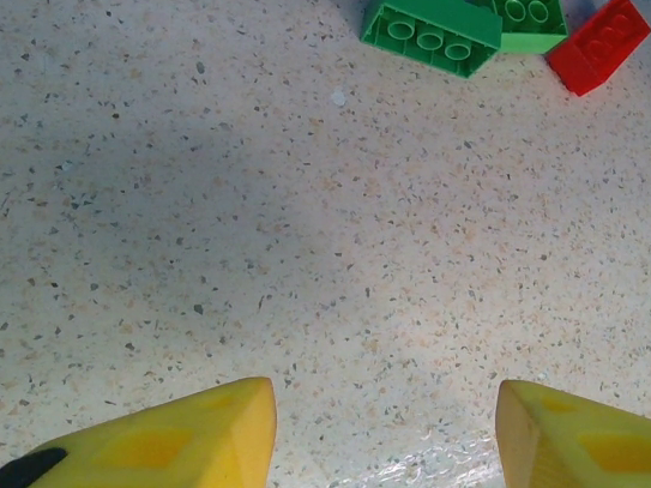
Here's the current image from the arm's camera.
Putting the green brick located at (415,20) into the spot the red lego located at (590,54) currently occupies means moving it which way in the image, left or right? right
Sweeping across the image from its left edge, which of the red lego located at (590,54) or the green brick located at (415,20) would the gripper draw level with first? the green brick
